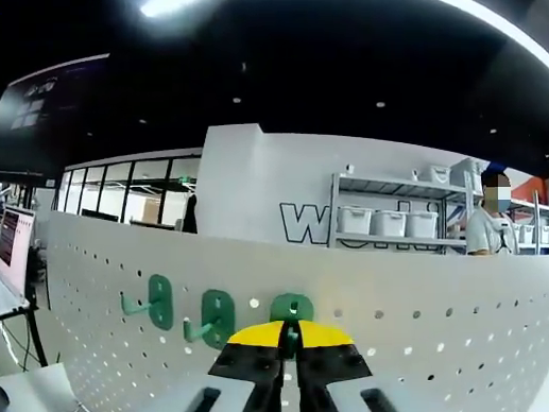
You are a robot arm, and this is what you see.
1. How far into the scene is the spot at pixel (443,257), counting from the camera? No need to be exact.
0.11 meters
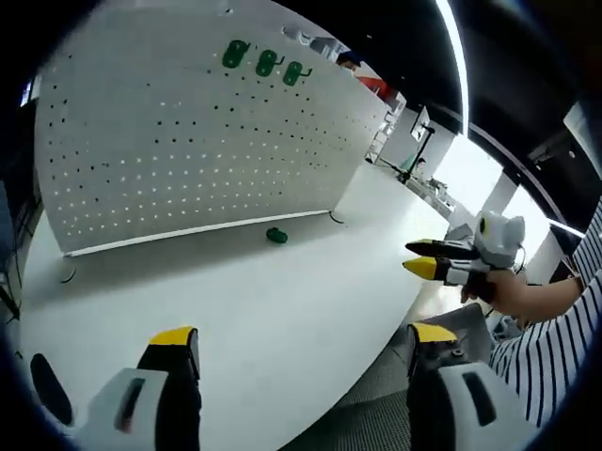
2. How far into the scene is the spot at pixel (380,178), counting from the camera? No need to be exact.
1.45 meters
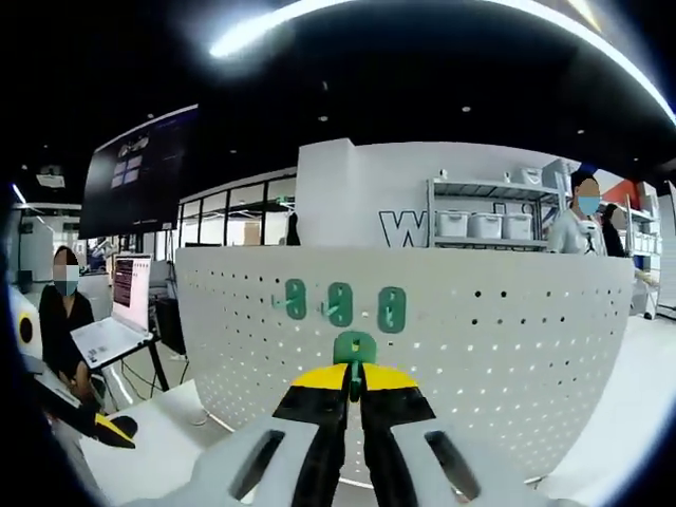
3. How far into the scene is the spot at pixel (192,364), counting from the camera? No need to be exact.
0.33 meters
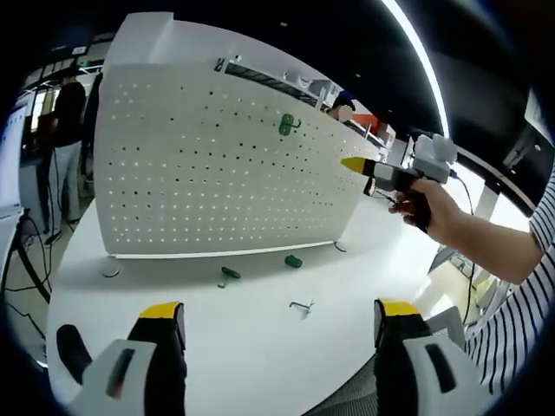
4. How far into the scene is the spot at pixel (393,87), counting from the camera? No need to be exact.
2.31 meters
